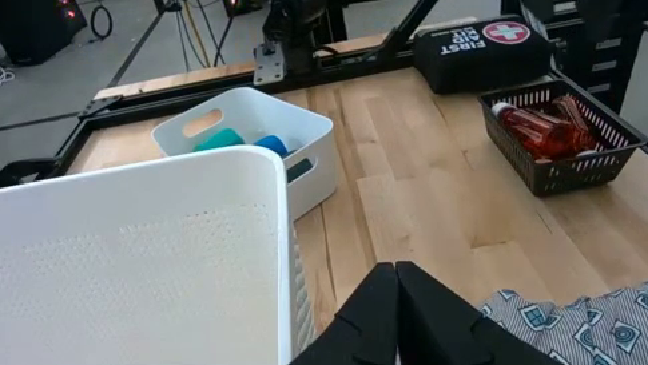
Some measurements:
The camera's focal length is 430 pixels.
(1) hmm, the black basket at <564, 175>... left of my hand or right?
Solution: Right.
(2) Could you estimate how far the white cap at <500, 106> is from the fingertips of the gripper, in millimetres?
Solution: 441 mm.
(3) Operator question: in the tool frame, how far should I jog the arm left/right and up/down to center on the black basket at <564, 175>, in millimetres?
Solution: 195 mm to the right, 66 mm down.
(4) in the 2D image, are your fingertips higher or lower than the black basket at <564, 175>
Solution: Lower.
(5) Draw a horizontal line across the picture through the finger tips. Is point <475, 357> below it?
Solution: Yes.
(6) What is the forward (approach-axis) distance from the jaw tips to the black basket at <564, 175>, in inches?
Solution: 12.4 in.
